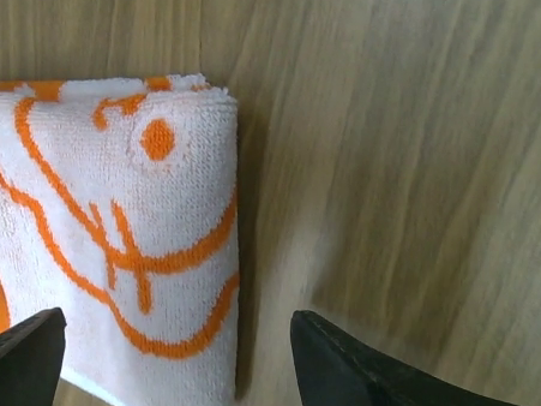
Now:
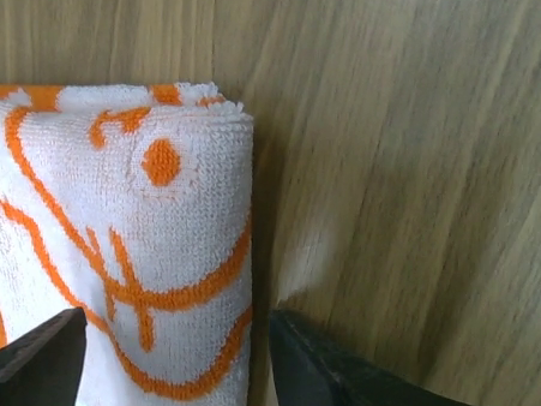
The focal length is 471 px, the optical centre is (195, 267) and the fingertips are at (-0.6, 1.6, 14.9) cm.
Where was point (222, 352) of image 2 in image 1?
[213, 312]
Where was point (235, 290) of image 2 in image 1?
[224, 255]
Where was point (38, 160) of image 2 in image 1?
[46, 143]
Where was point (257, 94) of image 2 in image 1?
[239, 83]
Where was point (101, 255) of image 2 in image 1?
[103, 227]
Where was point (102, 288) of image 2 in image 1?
[103, 259]
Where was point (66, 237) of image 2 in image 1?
[70, 214]
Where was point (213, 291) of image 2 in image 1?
[204, 255]
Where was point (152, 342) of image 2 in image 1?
[150, 305]
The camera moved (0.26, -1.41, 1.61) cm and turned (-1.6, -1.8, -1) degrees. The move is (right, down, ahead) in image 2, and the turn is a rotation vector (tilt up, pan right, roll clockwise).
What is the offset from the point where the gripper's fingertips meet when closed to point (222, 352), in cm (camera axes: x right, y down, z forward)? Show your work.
In image 1: (213, 312)
Lens distortion: small
With the camera's turn undone = (213, 312) rotated by (1.6, 1.8, 1) degrees = (227, 299)
Parallax in y = 299 − 352 = -53 px
Pixels from centre = 299 − 267 = 32 px
Depth = (focal length × move down − pixels from centre × move ahead) ÷ parallax = (471 × (-1.41) − 32 × 1.61) ÷ (-53) = (-664.11 − 51.52) ÷ (-53) = -715.63 ÷ (-53) = 13.5 cm
Right of the camera = (x − centre x) × depth ÷ focal length = (222 − 195) × 13.5 ÷ 471 = 0.8 cm
Down from the camera = (y − centre y) × depth ÷ focal length = (352 − 267) × 13.5 ÷ 471 = 2.4 cm
Offset = (right, down, depth) − fingertips = (0.8, 2.4, 13.5) − (-0.6, 1.6, 14.9) = (1.4, 0.8, -1.4) cm
Is that point where the fingertips would close? yes
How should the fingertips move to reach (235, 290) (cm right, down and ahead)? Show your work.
In image 1: (224, 255)
Lens distortion: small
With the camera's turn undone = (224, 255) rotated by (1.6, 1.8, 1) degrees = (239, 242)
Parallax in y = 242 − 290 = -48 px
Pixels from centre = 242 − 267 = -25 px
Depth = (focal length × move down − pixels from centre × move ahead) ÷ parallax = (471 × (-1.41) − (-25) × 1.61) ÷ (-48) = (-664.11 − (-40.25)) ÷ (-48) = -623.86 ÷ (-48) = 13.0 cm
Right of the camera = (x − centre x) × depth ÷ focal length = (235 − 195) × 13.0 ÷ 471 = 1.1 cm
Down from the camera = (y − centre y) × depth ÷ focal length = (290 − 267) × 13.0 ÷ 471 = 0.6 cm
Offset = (right, down, depth) − fingertips = (1.1, 0.6, 13.0) − (-0.6, 1.6, 14.9) = (1.7, -1.0, -1.9) cm
Is that point where the fingertips would close? no
